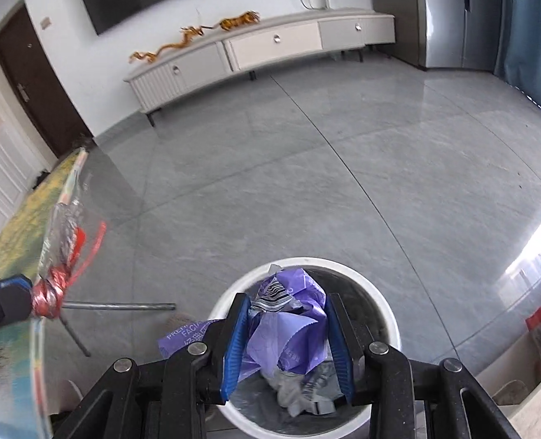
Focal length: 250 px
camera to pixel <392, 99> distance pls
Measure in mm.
1068 millimeters.
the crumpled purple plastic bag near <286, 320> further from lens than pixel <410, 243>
No.
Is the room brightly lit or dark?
Brightly lit
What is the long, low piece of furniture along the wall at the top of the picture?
It is a pale cabinet with drawers, standing on short dark legs.
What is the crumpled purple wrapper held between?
The gripper's two fingers
